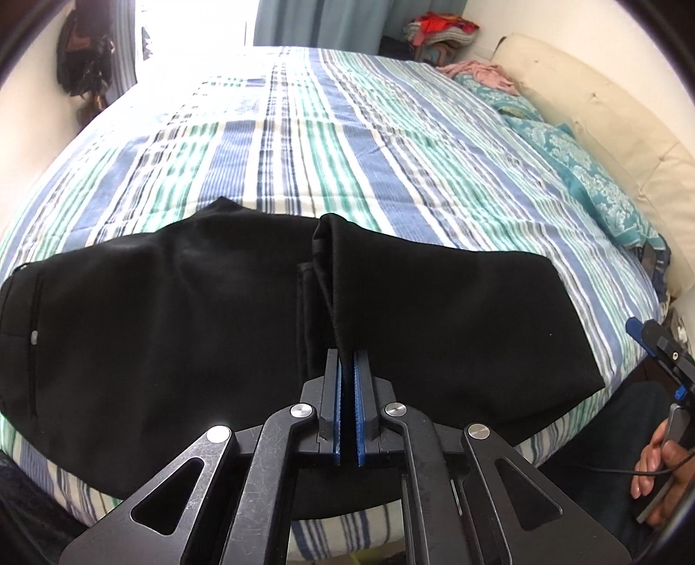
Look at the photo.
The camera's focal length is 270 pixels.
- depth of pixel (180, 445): 4.7 in
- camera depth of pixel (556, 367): 7.0 in
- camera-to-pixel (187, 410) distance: 5.2 in
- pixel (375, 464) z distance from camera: 2.5 in
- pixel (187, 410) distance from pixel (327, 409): 4.4 in
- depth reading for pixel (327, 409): 3.2 in
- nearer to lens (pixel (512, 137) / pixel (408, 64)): Pixel (512, 137)
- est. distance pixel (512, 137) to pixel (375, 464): 41.8 in
